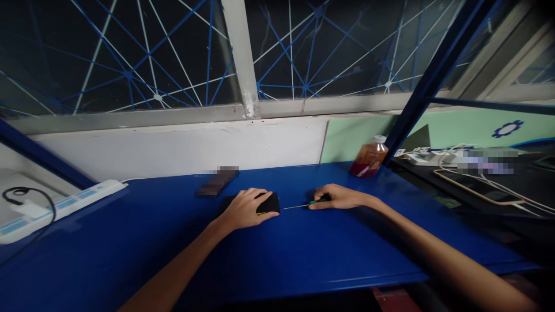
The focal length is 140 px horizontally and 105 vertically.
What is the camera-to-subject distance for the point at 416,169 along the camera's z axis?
0.528m

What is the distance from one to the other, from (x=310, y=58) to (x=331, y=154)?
43.2cm

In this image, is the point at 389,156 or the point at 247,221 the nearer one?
the point at 247,221

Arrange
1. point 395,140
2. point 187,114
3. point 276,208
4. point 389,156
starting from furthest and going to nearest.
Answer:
point 389,156, point 395,140, point 187,114, point 276,208

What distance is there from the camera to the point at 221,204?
1.234 ft

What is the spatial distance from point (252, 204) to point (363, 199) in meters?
0.236

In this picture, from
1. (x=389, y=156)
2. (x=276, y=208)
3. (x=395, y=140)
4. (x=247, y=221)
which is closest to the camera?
(x=247, y=221)

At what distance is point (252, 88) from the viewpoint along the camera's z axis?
40.3 centimetres

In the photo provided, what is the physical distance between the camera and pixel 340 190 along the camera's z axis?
1.056 ft

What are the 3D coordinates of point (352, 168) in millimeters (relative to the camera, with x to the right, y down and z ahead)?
(253, 55, 478)

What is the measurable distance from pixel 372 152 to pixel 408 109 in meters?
0.207

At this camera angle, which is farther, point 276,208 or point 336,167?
point 336,167

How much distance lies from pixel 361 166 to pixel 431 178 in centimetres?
25.6

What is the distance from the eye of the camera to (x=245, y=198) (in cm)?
32.8

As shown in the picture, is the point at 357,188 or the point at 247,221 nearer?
the point at 247,221

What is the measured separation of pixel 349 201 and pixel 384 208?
0.197ft

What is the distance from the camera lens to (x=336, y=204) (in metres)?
0.304

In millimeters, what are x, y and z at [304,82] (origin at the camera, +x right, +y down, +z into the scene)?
(92, -330, 454)

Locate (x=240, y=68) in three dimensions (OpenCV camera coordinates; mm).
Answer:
(-104, -323, 362)

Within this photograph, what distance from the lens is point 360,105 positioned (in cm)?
51.7

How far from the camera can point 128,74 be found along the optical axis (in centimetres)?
34.7

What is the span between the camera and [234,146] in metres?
0.450

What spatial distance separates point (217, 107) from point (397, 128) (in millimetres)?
603
